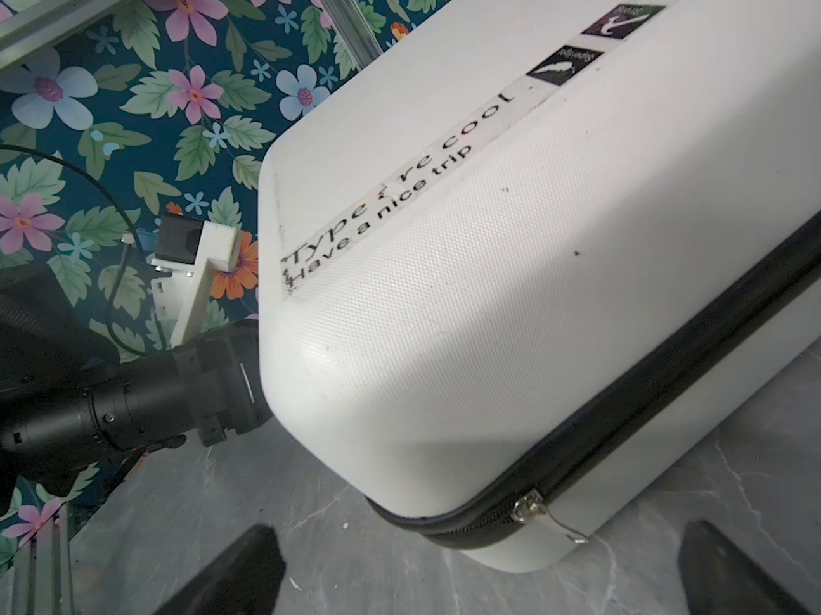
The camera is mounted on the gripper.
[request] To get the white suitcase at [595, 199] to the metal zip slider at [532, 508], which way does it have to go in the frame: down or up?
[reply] down
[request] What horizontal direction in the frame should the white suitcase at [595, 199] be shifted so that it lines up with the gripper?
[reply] left
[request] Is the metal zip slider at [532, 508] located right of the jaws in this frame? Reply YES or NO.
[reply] YES
